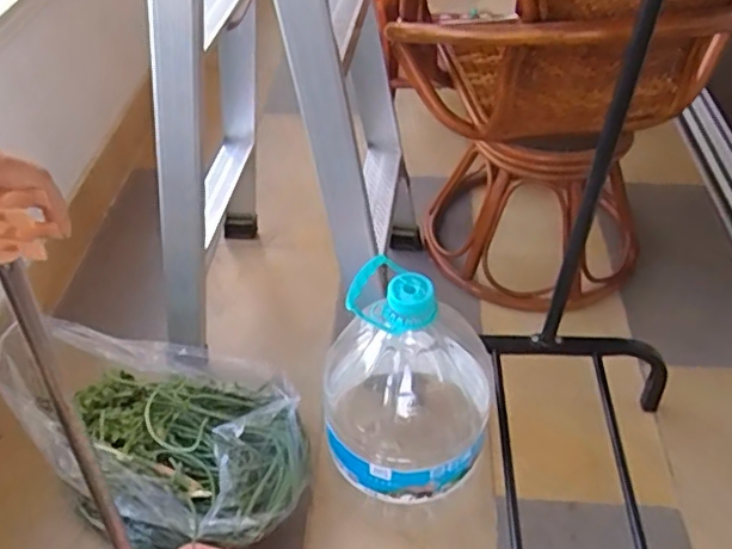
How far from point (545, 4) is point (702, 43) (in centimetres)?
29.2

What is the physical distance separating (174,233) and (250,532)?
476 millimetres

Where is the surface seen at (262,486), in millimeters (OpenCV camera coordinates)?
(-157, 320, 1028)

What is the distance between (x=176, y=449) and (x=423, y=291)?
0.491 metres

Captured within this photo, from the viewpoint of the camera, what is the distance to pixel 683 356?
134.9 cm

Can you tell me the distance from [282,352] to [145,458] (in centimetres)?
41.8

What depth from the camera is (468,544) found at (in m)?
1.043

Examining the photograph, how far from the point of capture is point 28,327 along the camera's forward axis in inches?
19.16

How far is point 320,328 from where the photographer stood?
1463mm

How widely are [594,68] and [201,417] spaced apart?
0.830 meters

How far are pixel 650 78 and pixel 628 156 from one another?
67.2 cm

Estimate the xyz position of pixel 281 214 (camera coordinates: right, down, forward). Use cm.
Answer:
(-22.5, -16.0, 180.9)

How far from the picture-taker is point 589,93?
3.606ft

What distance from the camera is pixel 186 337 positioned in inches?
46.75

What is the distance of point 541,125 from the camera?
1.175 m

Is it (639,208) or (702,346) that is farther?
(639,208)

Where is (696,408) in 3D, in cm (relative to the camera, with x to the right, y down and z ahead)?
(59.2, 24.0, 121.7)

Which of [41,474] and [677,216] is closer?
[41,474]

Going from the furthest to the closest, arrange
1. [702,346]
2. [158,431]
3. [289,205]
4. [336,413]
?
[289,205], [702,346], [158,431], [336,413]

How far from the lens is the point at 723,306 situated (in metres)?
1.400

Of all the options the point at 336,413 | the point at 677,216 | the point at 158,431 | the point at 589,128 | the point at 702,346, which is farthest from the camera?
the point at 677,216

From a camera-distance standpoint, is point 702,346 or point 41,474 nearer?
point 41,474

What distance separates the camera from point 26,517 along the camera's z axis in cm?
113.4
